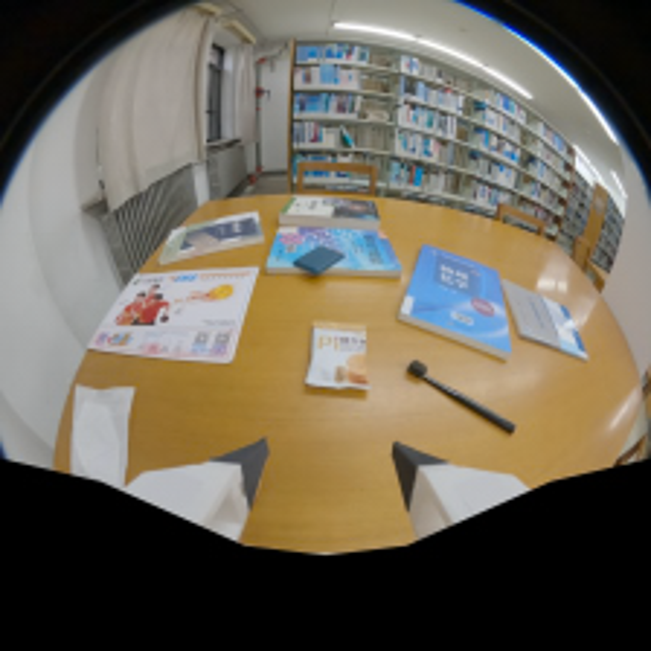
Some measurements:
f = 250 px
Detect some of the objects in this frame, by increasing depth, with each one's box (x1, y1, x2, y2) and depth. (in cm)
black toothbrush: [407, 360, 514, 433]; 30.7 cm
white snack packet: [305, 323, 369, 389]; 32.3 cm
white magazine: [87, 267, 259, 363]; 37.7 cm
blue book: [398, 244, 512, 360]; 42.3 cm
blue book: [264, 227, 401, 279]; 51.1 cm
wooden chair: [296, 160, 378, 195]; 104.6 cm
metal radiator: [102, 166, 198, 282]; 116.0 cm
metal radiator: [206, 140, 247, 201]; 257.5 cm

